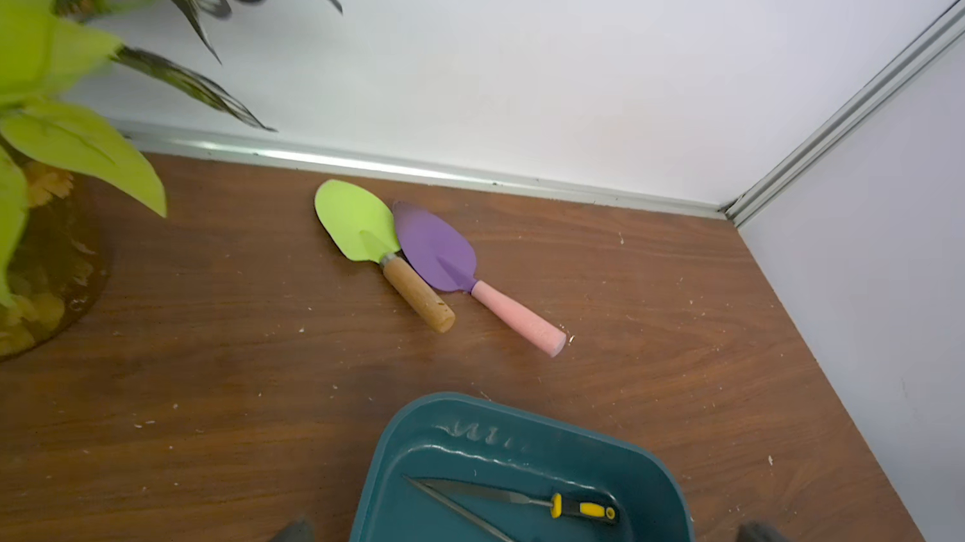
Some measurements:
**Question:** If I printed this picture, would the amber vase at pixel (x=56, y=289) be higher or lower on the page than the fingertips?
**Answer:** Higher

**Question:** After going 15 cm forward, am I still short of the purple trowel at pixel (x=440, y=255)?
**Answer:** Yes

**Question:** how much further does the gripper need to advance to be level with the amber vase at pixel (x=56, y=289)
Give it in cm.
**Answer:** 17.4 cm

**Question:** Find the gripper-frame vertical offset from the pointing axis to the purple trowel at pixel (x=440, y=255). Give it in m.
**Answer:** Down by 0.084 m

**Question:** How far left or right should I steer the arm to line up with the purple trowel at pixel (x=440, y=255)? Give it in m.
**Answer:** Left by 0.081 m

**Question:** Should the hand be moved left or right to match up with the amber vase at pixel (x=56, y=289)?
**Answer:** Left

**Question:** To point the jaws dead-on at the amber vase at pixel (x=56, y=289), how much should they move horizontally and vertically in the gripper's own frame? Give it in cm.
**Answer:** Left by 28.6 cm, down by 3.2 cm

